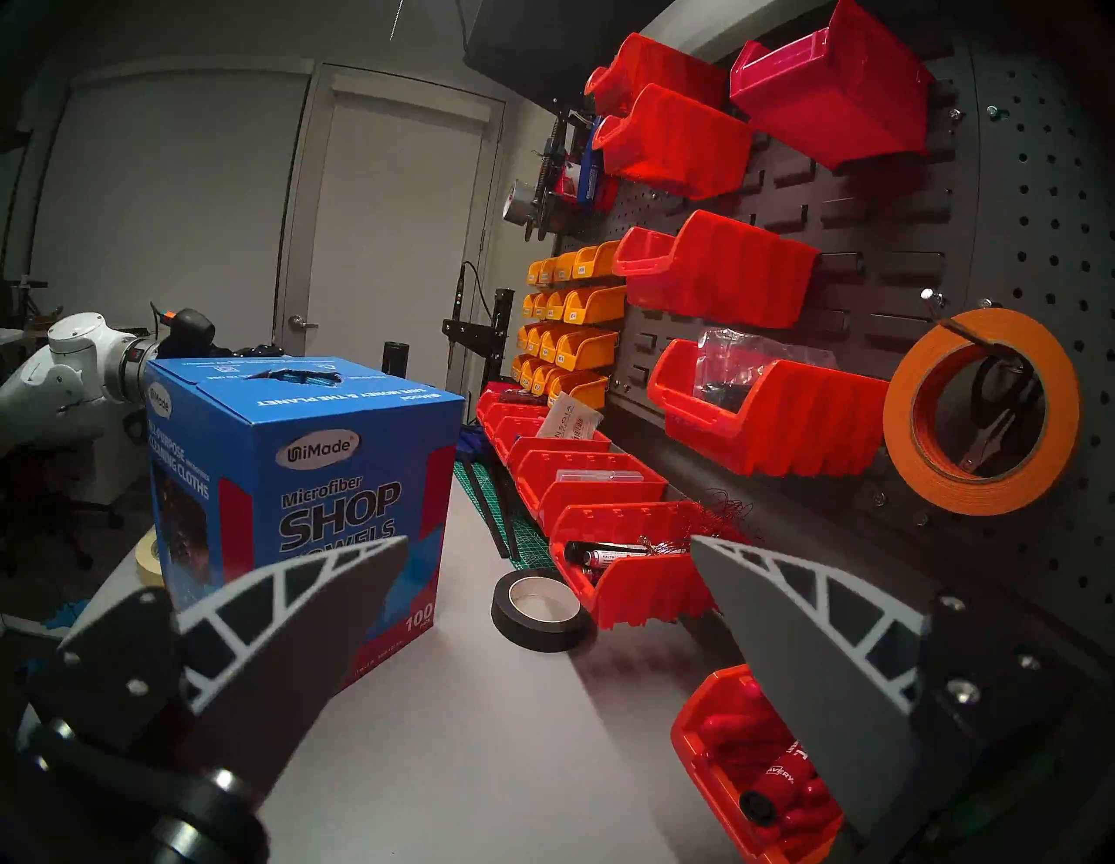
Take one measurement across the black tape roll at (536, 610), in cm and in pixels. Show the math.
True size ≈ 10.8 cm
Edges: (504, 576), (569, 649)
Apparent size = √((569 - 504)² + (649 - 576)²) = 98 px
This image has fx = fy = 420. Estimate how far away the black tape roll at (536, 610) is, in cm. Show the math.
Depth = focal length · true size / apparent size = 420 · 10.8 / 98 = 46.3 cm
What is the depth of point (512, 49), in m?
0.807
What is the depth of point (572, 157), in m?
0.796
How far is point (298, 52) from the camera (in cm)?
183.5
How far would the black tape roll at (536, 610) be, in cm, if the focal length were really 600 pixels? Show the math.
Depth = focal length · true size / apparent size = 600 · 10.8 / 98 = 66.1 cm
